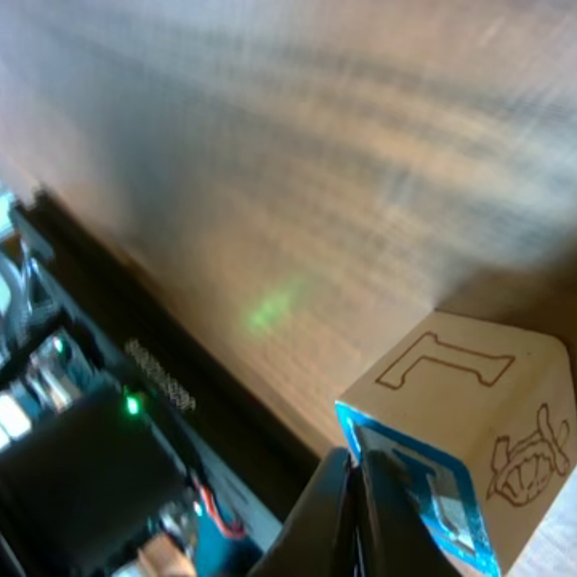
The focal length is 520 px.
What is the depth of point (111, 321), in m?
0.234
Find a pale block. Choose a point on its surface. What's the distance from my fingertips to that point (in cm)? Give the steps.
Where the fingertips would meet: at (354, 477), depth ≈ 9.5 cm
Pale block: at (459, 403), depth ≈ 8.5 cm
Forward = object depth - fingertip depth = 8.5 - 9.5 = -1.0 cm
Right of the fingertips ≈ 1.7 cm
Down from the fingertips ≈ -1.6 cm
Total distance = √(forward² + right² + down²) = √((-1.0)² + 1.7² + (-1.6)²) = 2.5 cm
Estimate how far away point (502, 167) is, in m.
0.080
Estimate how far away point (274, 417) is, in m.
0.215
